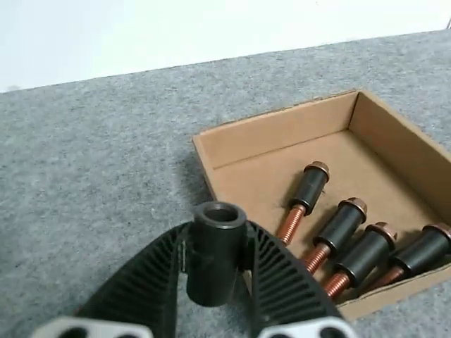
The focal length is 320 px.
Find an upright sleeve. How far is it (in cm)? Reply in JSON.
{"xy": [215, 253], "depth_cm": 11.2}
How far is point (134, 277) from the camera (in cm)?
9.1
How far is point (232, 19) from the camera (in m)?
0.396
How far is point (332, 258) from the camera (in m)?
0.201
